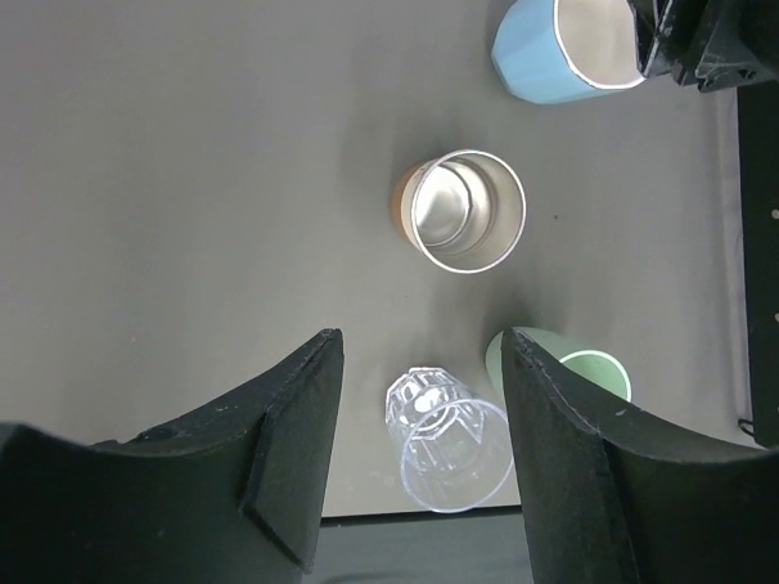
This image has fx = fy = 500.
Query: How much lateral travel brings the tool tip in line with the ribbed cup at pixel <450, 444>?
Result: 2.6 cm right.
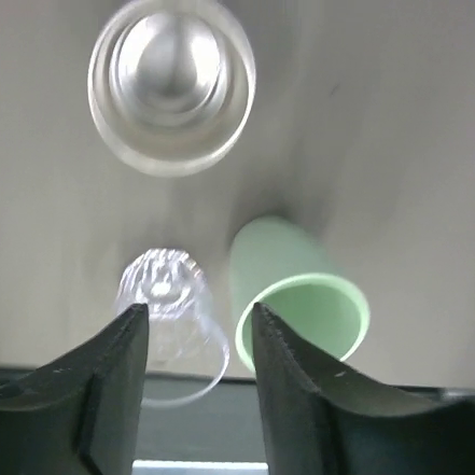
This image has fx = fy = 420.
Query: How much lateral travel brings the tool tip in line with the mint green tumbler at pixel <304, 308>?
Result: 7.6 cm right.
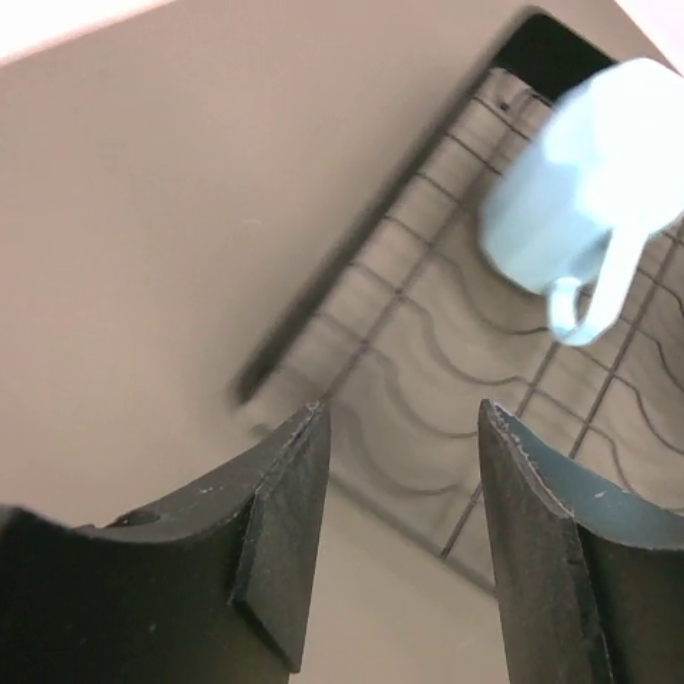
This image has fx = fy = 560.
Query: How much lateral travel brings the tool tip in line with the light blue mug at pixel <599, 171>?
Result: 8.3 cm right.
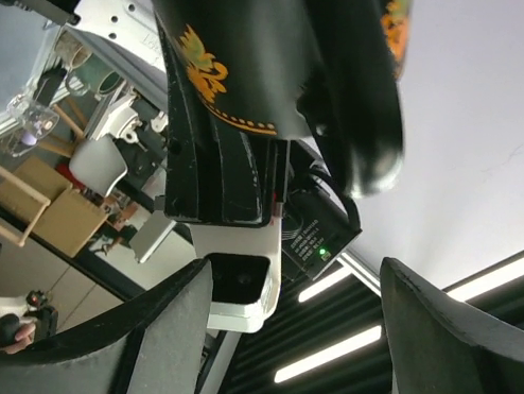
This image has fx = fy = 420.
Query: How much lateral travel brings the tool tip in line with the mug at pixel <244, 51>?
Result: 1.7 cm left.
